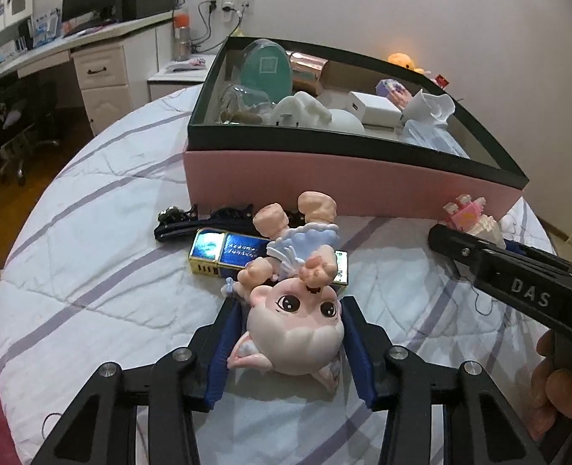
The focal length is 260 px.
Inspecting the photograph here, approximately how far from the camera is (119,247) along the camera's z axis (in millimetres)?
124

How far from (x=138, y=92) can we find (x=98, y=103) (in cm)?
20.0

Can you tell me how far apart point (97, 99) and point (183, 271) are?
1194mm

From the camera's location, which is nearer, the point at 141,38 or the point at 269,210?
the point at 269,210

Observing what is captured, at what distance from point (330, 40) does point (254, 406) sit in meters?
1.393

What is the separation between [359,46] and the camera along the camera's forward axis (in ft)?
3.313

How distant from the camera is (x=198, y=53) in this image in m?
1.072

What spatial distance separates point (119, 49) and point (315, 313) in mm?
1107

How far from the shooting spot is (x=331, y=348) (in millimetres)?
89

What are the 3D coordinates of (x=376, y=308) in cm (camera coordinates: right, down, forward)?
(4.9, 4.1, 13.1)

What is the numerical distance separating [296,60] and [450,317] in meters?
0.282

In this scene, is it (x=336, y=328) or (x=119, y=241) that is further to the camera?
(x=119, y=241)

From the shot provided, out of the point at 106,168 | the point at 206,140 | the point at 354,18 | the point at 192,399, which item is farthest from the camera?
the point at 354,18

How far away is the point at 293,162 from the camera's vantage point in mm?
129

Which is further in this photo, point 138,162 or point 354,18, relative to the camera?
point 354,18

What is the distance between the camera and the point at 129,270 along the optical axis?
11.8 centimetres

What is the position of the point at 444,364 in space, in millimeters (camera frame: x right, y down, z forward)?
(90, 74, 113)

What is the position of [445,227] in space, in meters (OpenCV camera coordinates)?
(0.107, -0.004, 0.152)

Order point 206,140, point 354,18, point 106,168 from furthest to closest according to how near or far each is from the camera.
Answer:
point 354,18
point 106,168
point 206,140

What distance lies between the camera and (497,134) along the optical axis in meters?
1.158

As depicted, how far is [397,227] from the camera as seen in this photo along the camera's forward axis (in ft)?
0.559

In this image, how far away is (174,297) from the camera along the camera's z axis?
116mm

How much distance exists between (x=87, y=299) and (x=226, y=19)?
140.1cm
